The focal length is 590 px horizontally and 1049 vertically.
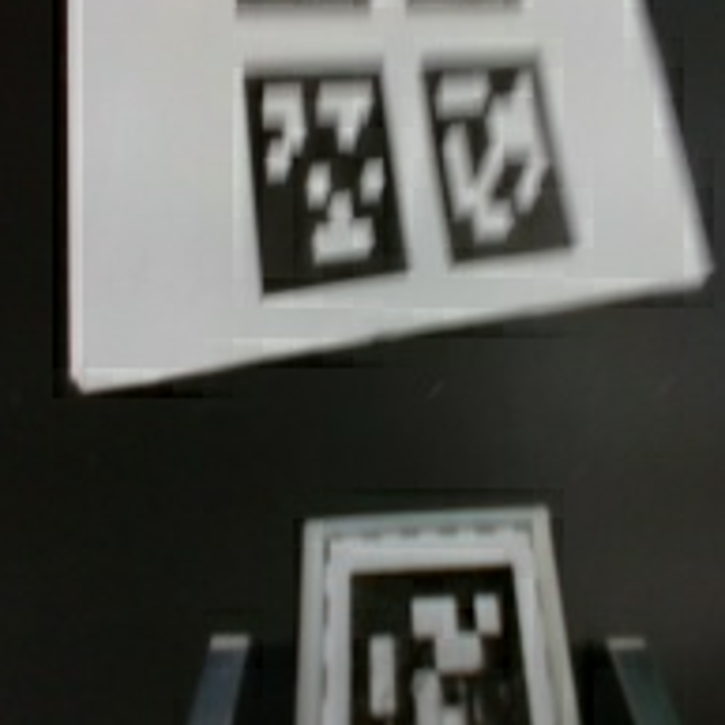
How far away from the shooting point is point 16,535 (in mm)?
155

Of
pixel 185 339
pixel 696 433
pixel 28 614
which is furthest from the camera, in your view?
pixel 696 433

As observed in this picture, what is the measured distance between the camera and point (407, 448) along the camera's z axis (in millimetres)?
177

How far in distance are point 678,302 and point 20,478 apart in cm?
20.8

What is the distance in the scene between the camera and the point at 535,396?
7.42 inches

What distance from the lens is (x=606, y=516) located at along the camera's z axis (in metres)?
0.183

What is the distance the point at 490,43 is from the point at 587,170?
0.146 ft

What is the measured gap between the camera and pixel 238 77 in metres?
0.197

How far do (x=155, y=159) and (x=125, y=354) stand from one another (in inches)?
1.46

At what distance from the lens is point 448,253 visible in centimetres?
19.5

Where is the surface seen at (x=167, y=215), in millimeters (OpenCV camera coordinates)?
(-59, -25, 181)

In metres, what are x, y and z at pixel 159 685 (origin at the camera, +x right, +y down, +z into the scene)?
(-0.051, 0.046, 0.153)

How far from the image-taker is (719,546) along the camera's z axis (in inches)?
7.38

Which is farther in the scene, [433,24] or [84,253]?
[433,24]

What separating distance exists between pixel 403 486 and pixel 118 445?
0.079 meters

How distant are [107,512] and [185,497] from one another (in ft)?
0.064

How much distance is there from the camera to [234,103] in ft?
0.637

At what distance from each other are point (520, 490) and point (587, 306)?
0.156 feet

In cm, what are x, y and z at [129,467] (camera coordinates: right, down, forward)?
(-6.2, 1.6, 16.3)

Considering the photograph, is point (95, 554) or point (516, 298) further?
point (516, 298)

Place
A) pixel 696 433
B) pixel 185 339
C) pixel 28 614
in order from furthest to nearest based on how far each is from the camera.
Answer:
1. pixel 696 433
2. pixel 185 339
3. pixel 28 614

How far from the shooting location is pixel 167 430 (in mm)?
167
